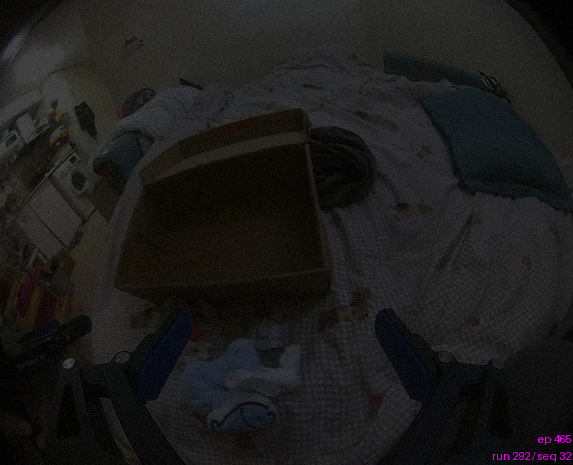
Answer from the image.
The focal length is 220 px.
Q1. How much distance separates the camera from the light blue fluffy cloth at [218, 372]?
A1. 19.2 cm

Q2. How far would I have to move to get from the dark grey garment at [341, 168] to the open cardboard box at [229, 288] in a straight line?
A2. 27.3 cm

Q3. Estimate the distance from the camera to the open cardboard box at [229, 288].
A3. 22.0 cm

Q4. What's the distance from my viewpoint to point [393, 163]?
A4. 37.7 cm

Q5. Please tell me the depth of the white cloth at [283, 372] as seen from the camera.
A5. 18.1 cm

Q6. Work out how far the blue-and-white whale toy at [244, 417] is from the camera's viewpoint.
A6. 14.5 cm

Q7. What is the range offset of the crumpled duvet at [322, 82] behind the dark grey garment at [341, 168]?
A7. 53.4 cm

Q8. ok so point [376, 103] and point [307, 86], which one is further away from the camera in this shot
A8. point [307, 86]

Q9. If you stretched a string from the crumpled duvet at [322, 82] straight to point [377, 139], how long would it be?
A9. 74.2 cm

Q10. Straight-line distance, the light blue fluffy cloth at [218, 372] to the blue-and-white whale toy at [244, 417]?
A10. 5.9 cm

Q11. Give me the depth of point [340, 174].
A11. 35.5 cm

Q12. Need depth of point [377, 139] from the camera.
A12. 44.4 cm

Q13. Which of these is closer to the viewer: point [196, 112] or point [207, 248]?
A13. point [207, 248]

